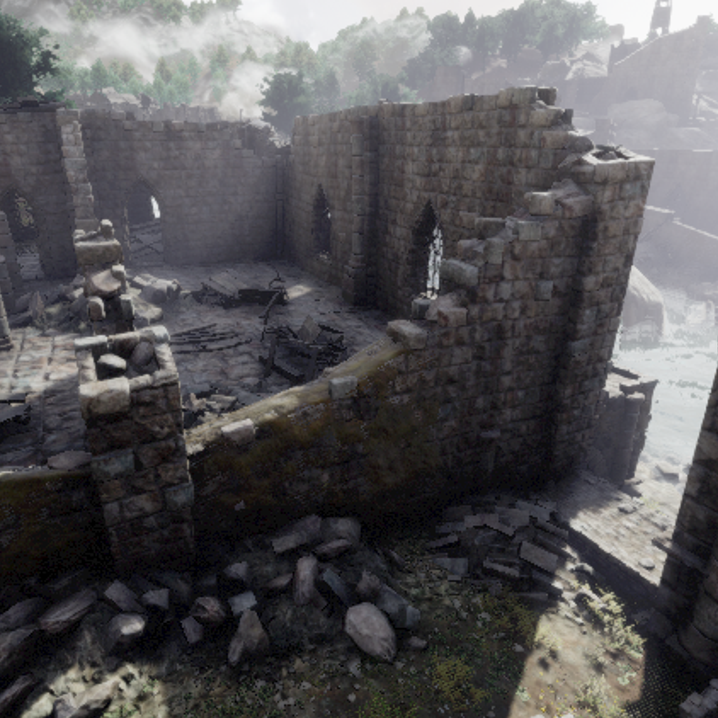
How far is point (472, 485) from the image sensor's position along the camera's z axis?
12.6 meters

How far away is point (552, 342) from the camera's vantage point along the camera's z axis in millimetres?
12117

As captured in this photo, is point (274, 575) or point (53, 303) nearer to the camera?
point (274, 575)

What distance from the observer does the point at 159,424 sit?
8.22 metres

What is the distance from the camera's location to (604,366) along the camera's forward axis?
1273 cm

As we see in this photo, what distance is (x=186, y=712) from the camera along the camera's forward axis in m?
7.34

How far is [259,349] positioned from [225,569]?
7.99 metres

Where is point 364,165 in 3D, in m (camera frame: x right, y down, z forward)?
(0.18, -6.68, 18.88)

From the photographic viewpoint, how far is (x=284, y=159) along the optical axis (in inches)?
1068

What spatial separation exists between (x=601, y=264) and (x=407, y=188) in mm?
7714

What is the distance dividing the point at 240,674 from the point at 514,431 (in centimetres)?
768

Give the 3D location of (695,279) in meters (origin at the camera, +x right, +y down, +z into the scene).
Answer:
(23.10, -5.45, 38.17)

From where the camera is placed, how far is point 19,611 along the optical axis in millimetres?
7889

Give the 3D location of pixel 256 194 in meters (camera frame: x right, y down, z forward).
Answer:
(-5.26, -8.32, 27.51)

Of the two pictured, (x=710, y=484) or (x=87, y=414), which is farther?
(x=710, y=484)

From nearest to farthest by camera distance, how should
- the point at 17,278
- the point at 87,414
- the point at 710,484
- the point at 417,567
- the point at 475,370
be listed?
the point at 87,414 → the point at 710,484 → the point at 417,567 → the point at 475,370 → the point at 17,278

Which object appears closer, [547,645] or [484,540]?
[547,645]

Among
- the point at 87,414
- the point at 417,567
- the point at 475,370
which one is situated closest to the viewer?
the point at 87,414

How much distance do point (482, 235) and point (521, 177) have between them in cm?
311

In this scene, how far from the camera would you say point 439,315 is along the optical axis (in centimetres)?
1063

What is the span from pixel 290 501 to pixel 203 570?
6.31 feet

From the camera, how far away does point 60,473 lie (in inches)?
323

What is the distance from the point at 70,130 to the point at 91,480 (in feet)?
55.2
